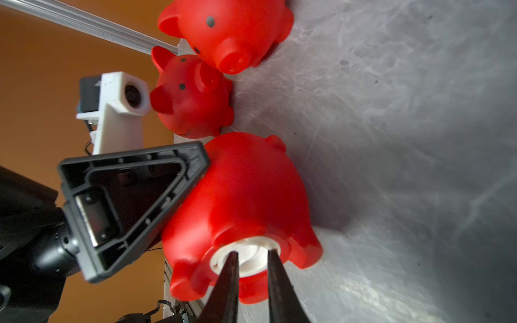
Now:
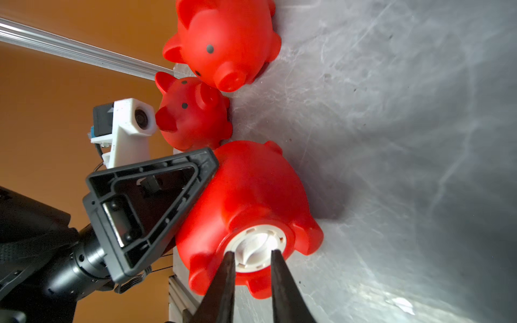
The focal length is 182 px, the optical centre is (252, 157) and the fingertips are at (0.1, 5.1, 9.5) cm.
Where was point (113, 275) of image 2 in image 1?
[85, 274]
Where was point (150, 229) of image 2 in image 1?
[128, 230]
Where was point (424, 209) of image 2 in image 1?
[448, 233]
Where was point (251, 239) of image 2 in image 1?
[241, 248]
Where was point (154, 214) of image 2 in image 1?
[136, 210]
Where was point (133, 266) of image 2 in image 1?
[108, 268]
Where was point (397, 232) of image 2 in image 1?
[410, 254]
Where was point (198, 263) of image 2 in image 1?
[181, 271]
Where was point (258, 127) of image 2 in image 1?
[261, 116]
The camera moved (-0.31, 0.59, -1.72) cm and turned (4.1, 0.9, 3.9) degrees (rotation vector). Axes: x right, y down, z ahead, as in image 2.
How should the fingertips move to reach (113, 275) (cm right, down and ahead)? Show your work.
Same point in image 1: (85, 274)
Lens distortion: small
Without the rotation = (85, 274) rotated by (-4.1, -0.9, -3.9) degrees = (80, 308)
Shift in x = 80 - 113 = -33 px
Pixels from centre = 80 - 252 = -172 px
Depth = (focal length * move right - pixels from centre * move ahead) / shift = (182 * (-0.31) - (-172) * (-1.72)) / (-33) = (-56.42 - 295.84) / (-33) = -352.26 / (-33) = 10.7 cm
Right of the camera ≈ -8.2 cm
Down from the camera ≈ 6.5 cm
Offset = (right, down, depth) - fingertips = (-8.2, 6.5, 10.7) - (0.1, 5.1, 9.5) = (-8.3, 1.4, 1.2) cm
Between the fingers? no
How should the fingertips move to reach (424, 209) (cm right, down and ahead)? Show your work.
Same point in image 1: (448, 233)
Lens distortion: small
Without the rotation = (448, 233) rotated by (-4.1, -0.9, -3.9) degrees = (453, 233)
Shift in x = 453 - 424 = 29 px
Pixels from centre = 453 - 252 = 201 px
Depth = (focal length * move right - pixels from centre * move ahead) / shift = (182 * (-0.31) - 201 * (-1.72)) / 29 = (-56.42 - (-345.72)) / 29 = 289.3 / 29 = 10.0 cm
Right of the camera ≈ 9.5 cm
Down from the camera ≈ 2.7 cm
Offset = (right, down, depth) - fingertips = (9.5, 2.7, 10.0) - (0.1, 5.1, 9.5) = (9.4, -2.4, 0.5) cm
Between the fingers? no
